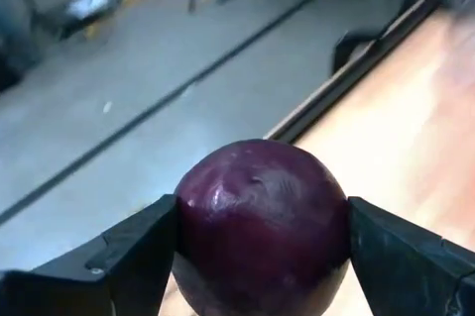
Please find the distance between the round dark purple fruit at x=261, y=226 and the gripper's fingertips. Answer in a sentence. The round dark purple fruit at x=261, y=226 is located 0.02m from the end effector's fingertips.
